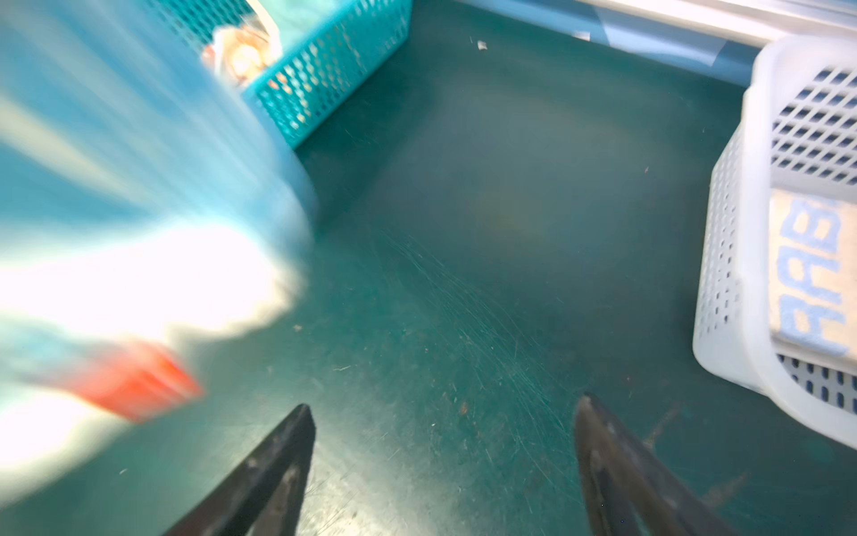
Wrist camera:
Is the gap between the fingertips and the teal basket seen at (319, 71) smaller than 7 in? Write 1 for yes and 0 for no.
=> 0
